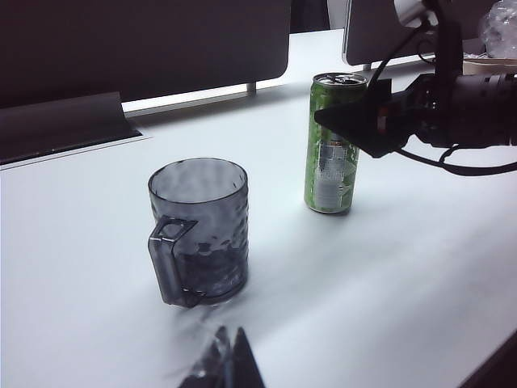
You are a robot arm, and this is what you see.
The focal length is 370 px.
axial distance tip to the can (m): 0.273
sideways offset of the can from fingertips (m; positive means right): +0.074
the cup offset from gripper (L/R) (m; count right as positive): -0.040
